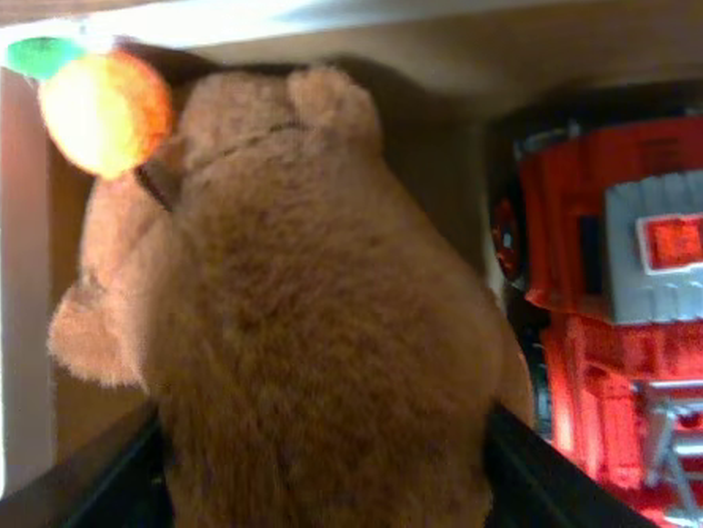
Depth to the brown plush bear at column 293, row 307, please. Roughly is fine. 8cm
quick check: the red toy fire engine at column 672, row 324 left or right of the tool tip right
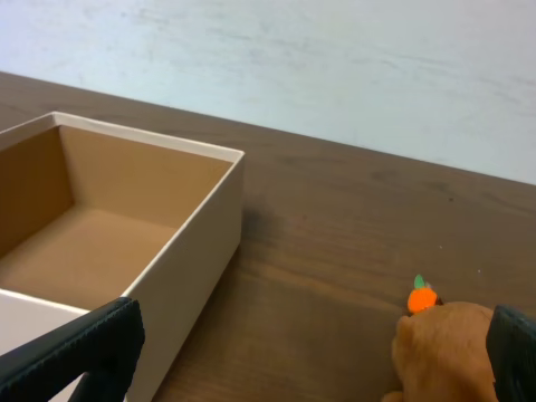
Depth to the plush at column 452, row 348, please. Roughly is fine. 21cm
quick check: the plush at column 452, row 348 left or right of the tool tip right
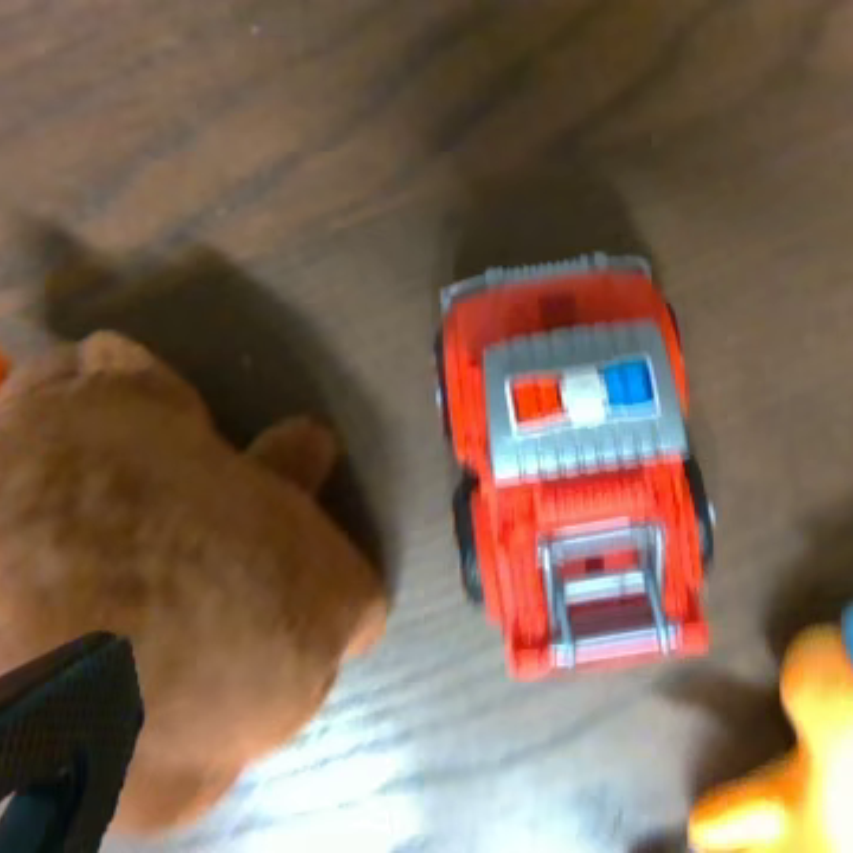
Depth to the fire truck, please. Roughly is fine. 15cm
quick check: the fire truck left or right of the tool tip right
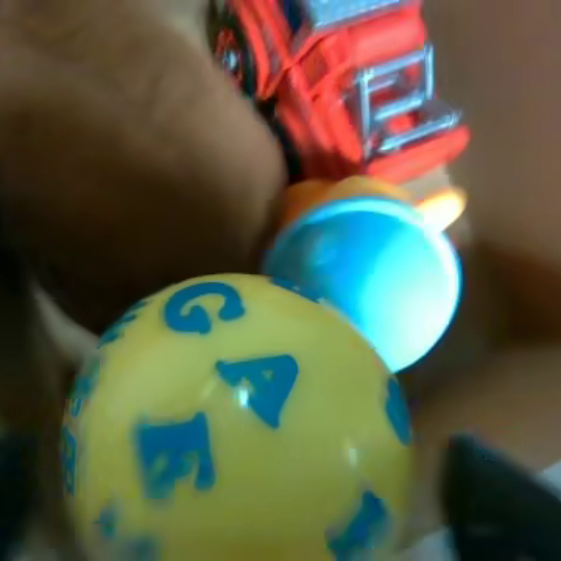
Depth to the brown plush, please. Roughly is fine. 11cm
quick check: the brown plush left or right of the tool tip left
